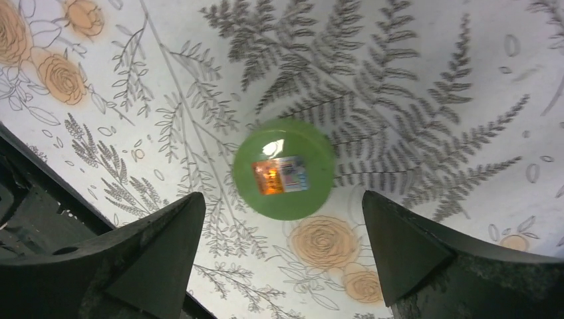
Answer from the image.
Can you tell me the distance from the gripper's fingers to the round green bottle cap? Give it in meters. 0.035
